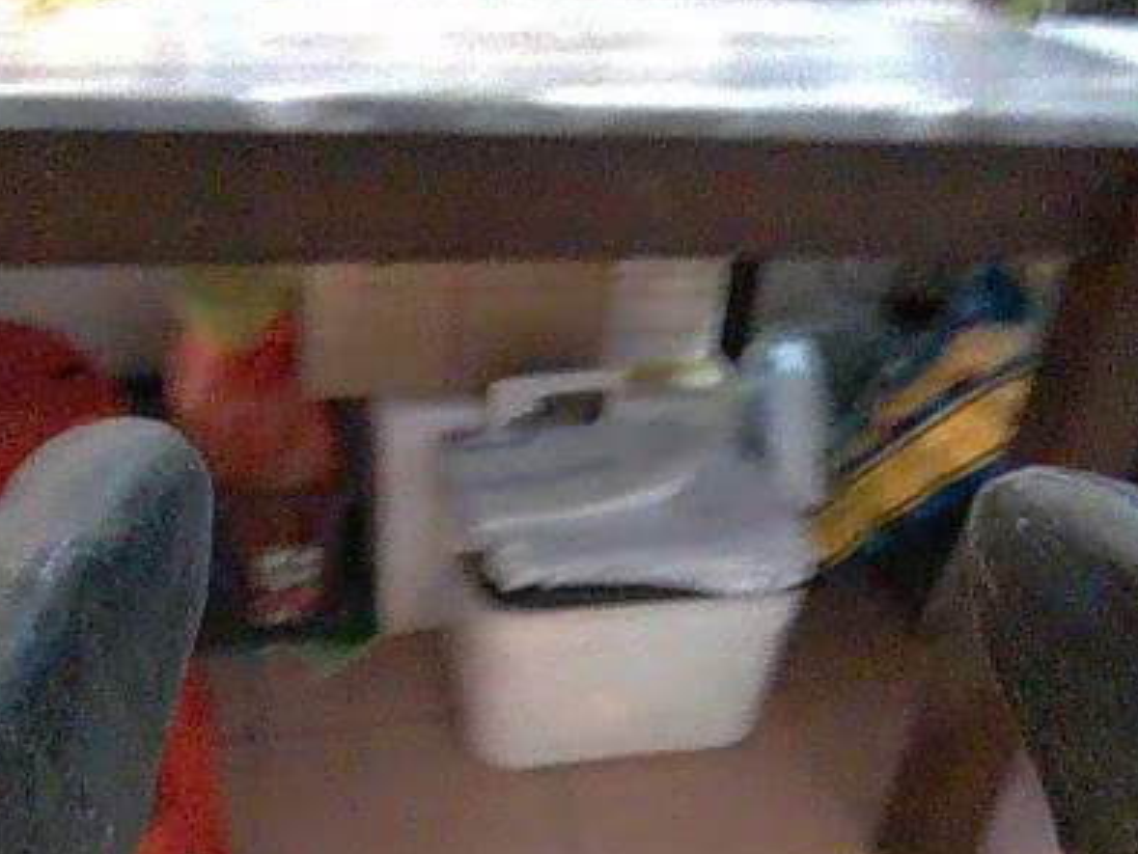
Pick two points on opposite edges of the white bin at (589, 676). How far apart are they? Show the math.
Actual size ≈ 29.0 cm
Edges: (457, 671), (769, 685)
Apparent size = √((769 - 457)² + (685 - 671)²) = 312 px
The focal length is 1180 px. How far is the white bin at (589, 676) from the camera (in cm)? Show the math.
Depth = focal length · actual size / apparent size = 1180 · 29.0 / 312 = 109.7 cm
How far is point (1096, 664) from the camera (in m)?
0.083
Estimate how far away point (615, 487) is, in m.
1.039
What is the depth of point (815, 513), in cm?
117.0
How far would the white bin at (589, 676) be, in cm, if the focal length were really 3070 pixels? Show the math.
Depth = focal length · actual size / apparent size = 3070 · 29.0 / 312 = 285.4 cm
